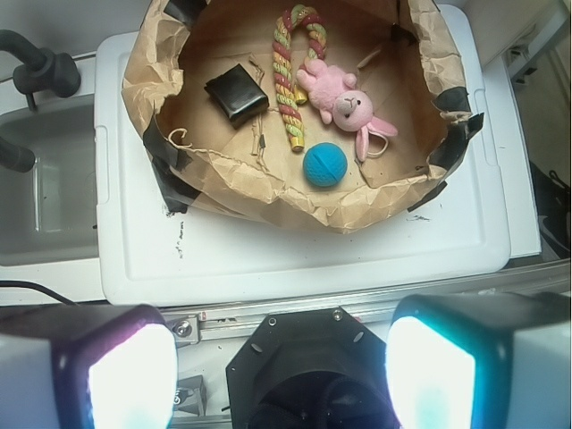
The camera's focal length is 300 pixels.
(1) How far from the camera would you say the box located at (236, 94) is in inches? Number only.
Solution: 10.7
(2) Depth reading at the spot at (155, 144) in inches? Number only.
Solution: 7.3
(3) Camera-to-spot at (307, 85) range in inches? Number only.
Solution: 10.9
(4) What's the depth to the spot at (382, 113) in inches? Number only.
Solution: 11.4
